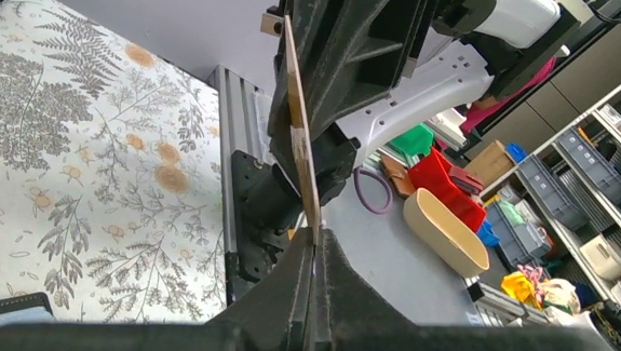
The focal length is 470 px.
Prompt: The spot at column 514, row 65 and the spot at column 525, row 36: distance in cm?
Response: 4.6

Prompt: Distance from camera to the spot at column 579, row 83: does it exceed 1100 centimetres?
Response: no

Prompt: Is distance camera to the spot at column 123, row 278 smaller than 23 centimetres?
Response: no

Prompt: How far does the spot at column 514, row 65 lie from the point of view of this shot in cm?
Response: 51.2

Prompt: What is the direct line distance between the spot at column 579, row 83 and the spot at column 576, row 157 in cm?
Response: 105.0

